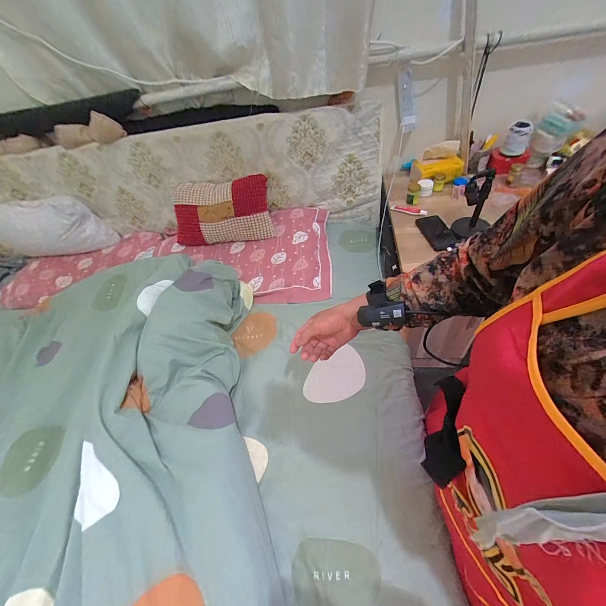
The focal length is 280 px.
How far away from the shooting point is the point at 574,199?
0.211 m

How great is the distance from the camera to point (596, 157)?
20.6cm

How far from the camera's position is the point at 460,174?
1064mm

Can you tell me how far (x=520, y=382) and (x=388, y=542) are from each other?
1.747 ft

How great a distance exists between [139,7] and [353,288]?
109.1 cm

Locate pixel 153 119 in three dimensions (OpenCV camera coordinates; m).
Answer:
(-0.607, -0.747, 1.141)

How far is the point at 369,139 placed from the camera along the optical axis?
1029mm

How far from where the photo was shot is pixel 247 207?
1.118m

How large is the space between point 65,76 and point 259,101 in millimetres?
730

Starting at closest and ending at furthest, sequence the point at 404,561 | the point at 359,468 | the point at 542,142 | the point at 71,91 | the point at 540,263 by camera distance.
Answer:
1. the point at 540,263
2. the point at 404,561
3. the point at 359,468
4. the point at 542,142
5. the point at 71,91

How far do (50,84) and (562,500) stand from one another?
67.58 inches

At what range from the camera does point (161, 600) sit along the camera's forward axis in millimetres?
497

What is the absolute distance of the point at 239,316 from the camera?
1.027 m

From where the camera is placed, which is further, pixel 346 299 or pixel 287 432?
pixel 346 299

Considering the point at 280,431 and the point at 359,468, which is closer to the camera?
the point at 359,468

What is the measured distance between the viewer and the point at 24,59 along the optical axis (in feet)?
3.326

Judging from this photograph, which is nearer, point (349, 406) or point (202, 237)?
point (349, 406)

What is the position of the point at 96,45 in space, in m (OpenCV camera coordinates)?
(-0.698, -0.874, 0.952)

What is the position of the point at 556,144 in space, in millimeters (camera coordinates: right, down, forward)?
(885, -553, 979)

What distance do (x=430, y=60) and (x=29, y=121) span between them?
1.498 m

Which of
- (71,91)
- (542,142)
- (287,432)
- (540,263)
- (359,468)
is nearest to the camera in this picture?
(540,263)

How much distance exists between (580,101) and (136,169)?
1.579 meters

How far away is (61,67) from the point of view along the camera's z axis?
102.8 centimetres
